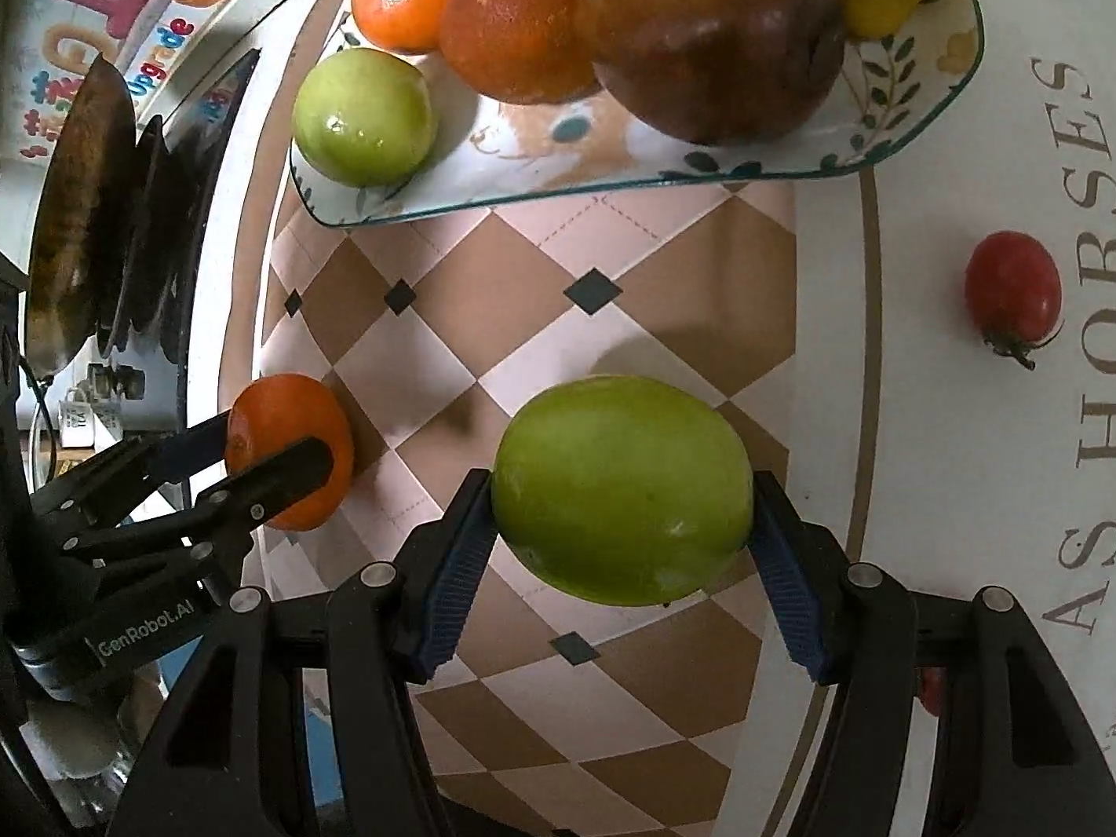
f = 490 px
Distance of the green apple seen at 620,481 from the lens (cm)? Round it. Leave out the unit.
9
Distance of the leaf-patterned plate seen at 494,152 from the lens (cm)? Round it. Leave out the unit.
15
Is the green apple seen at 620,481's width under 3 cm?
No.
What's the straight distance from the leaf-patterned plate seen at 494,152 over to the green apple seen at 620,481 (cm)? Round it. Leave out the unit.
12
